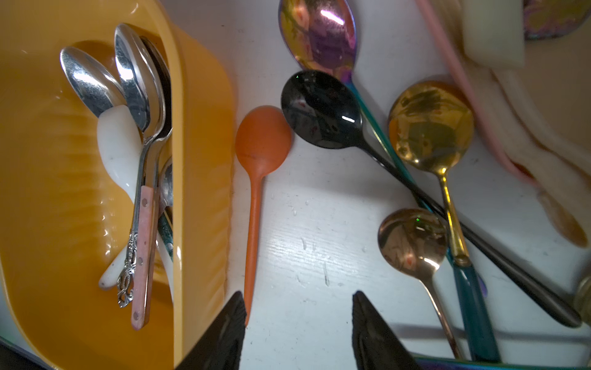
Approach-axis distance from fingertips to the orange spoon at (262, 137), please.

About 7 centimetres.

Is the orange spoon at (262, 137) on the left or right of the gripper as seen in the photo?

For the orange spoon at (262, 137), it's left.

